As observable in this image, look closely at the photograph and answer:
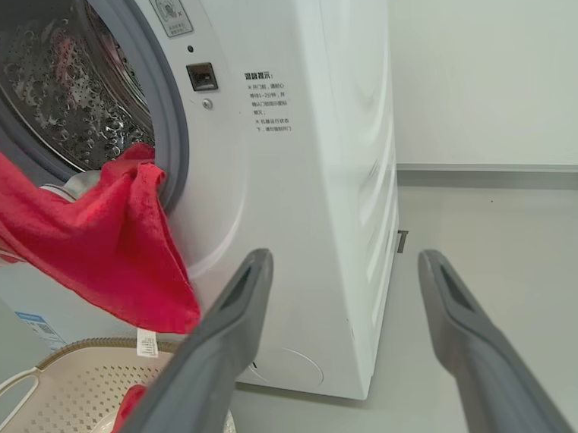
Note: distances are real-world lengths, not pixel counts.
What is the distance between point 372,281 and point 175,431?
0.49 m

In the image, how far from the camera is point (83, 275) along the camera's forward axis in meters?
0.37

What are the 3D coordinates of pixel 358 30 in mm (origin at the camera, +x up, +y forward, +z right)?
(192, 395, 69)

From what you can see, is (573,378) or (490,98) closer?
(573,378)

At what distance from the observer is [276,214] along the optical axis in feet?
1.16

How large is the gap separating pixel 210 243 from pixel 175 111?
0.15 m

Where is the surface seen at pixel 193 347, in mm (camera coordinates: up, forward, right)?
(-27, 75, -20)

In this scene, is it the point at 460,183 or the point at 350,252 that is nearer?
the point at 350,252

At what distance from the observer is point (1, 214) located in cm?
30.7

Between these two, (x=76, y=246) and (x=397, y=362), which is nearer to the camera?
(x=76, y=246)

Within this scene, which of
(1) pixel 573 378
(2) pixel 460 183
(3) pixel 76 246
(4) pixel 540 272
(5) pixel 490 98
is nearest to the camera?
(3) pixel 76 246

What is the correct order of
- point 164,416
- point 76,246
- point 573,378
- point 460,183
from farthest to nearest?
point 460,183, point 573,378, point 76,246, point 164,416

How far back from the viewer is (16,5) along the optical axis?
488 mm

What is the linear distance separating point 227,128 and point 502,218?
758 mm

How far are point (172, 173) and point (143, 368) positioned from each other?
0.33 meters

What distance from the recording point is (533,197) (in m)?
0.89

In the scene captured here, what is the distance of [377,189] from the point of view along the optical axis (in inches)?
21.59

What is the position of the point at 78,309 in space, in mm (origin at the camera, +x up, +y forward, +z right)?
(-140, 570, -319)

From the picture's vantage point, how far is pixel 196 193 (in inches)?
15.68

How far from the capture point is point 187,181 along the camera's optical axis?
0.39m

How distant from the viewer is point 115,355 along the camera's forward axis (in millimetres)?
544

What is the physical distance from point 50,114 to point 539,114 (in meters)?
0.93

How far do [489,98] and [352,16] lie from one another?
604 mm
